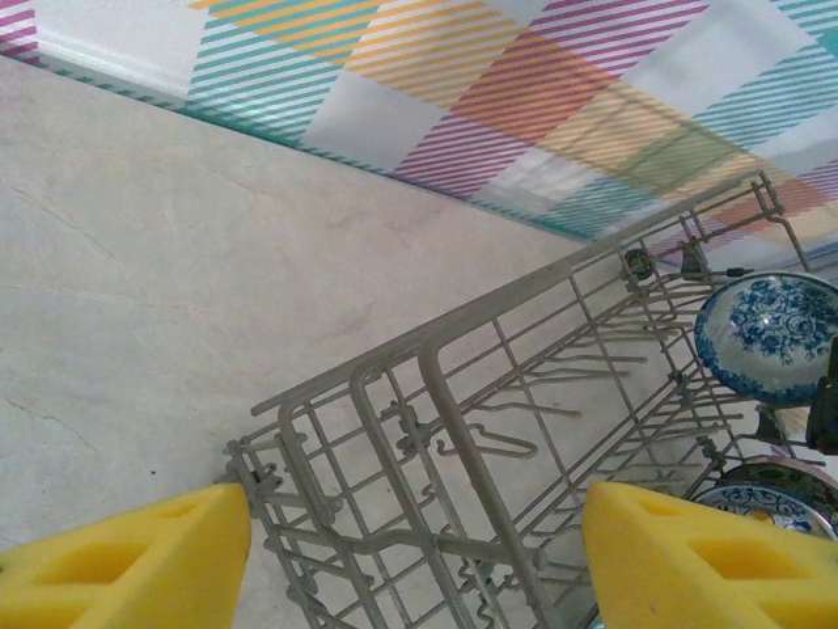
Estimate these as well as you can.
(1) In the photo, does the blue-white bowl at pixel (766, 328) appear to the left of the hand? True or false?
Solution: False
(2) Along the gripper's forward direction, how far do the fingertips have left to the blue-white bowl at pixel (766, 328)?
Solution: 31.0 centimetres
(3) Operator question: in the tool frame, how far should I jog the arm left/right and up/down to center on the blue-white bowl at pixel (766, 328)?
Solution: Right by 29.7 centimetres, then down by 12.4 centimetres
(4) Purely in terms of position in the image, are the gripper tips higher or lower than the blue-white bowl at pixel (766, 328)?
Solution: Lower
